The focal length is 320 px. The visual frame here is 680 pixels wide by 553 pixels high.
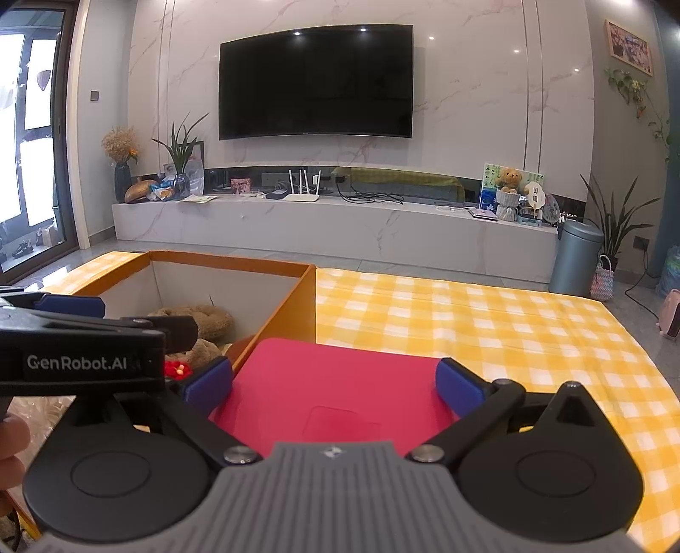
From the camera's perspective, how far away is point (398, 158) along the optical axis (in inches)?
62.82

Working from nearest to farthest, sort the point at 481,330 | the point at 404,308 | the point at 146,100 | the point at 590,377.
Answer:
the point at 590,377 → the point at 481,330 → the point at 404,308 → the point at 146,100

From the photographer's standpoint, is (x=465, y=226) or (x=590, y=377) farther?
(x=465, y=226)

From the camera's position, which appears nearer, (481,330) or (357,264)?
(481,330)

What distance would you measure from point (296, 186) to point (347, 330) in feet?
4.940

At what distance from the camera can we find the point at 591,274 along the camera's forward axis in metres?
1.152

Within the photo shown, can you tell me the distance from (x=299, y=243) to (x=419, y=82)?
109.4 cm

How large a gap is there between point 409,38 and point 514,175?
898mm

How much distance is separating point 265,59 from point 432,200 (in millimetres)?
1242

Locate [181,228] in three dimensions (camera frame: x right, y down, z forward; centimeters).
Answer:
(-97.8, -36.6, 183.4)

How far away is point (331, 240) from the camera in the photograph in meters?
1.632

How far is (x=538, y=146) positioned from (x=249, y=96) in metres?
1.632

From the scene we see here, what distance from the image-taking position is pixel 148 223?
188.5cm

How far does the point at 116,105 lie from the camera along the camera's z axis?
5.736 ft

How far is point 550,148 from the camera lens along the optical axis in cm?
133.2

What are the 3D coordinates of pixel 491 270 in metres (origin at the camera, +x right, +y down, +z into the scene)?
(0.787, -0.079, 1.481)

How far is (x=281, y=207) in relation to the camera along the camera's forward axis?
1.625m

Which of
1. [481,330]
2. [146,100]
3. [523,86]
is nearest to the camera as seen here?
[481,330]

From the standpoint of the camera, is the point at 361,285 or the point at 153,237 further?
the point at 153,237

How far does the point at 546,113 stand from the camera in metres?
1.255

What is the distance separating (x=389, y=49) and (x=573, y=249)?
1.315m

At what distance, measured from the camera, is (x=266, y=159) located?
1765mm

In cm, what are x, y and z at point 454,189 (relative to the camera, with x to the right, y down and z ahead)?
(64.3, -52.4, 159.6)
